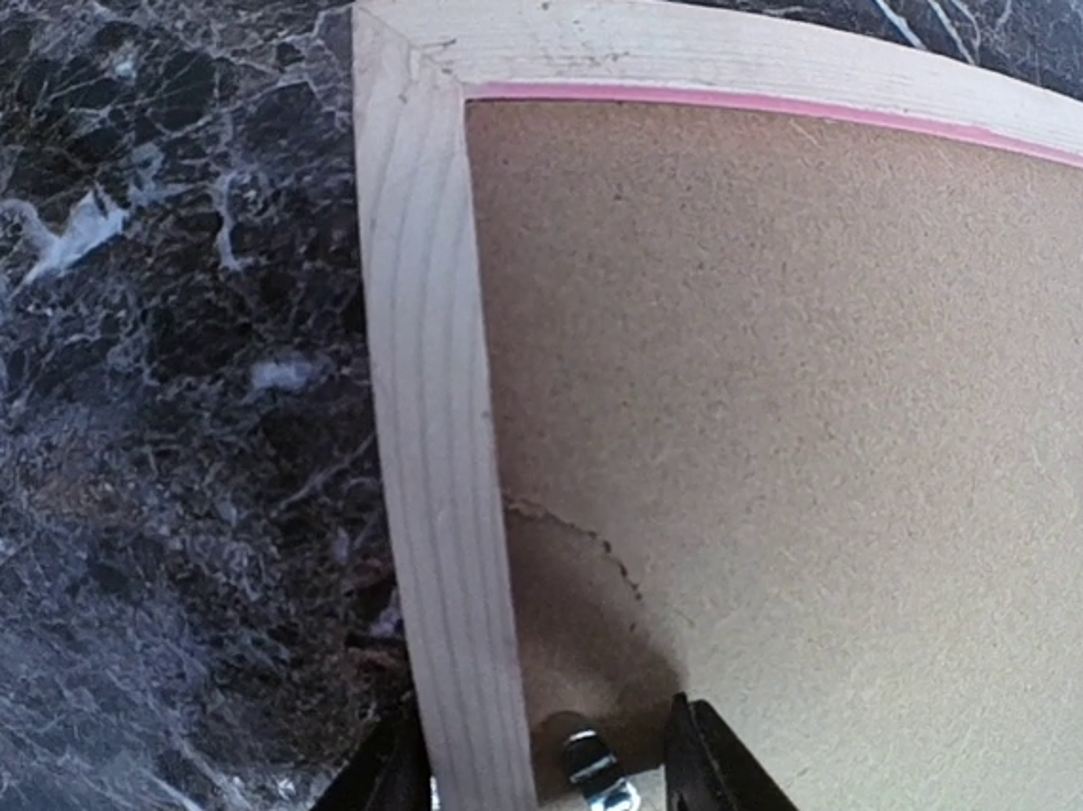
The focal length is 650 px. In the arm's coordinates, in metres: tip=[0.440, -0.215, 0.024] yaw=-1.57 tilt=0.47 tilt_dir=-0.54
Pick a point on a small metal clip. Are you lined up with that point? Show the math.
Small metal clip: at (598, 772)
Where the gripper would land: (548, 735)
Gap right in the picture ≈ 0.007 m
Gap up in the picture ≈ -0.008 m
Picture right, in the arm's axes = (cos(yaw), sin(yaw)) = (cos(-1.57), sin(-1.57)) = (0.001, -1.000)
Picture up, in the arm's axes = (-sin(yaw), cos(yaw)) = (1.000, 0.001)
Move = gap right · picture right + gap up · picture up = 0.007 · (0.001, -1.000) + (-0.008) · (1.000, 0.001) = (-0.008, -0.007) m
Target = tip + move = (0.440, -0.215) + (-0.008, -0.007) = (0.432, -0.222) m
Length of the move = √((-0.008)² + (-0.007)²) = 0.011 m
Lined up (within 0.02 m)? 0.011 < 0.02, so yes
